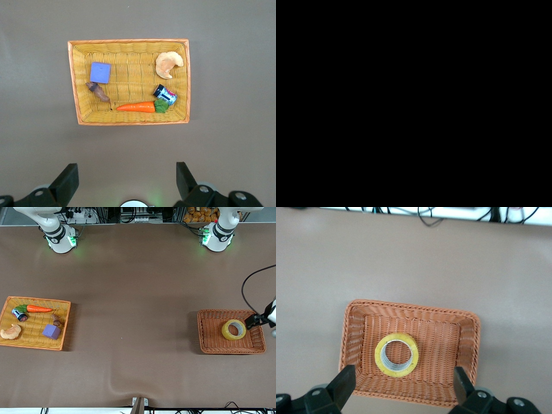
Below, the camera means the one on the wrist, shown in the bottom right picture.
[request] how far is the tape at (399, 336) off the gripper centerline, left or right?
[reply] left: 32 mm
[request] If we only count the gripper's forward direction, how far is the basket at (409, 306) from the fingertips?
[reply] 263 mm
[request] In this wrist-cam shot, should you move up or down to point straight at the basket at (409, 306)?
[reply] up
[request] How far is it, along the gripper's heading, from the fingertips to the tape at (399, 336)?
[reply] 269 mm
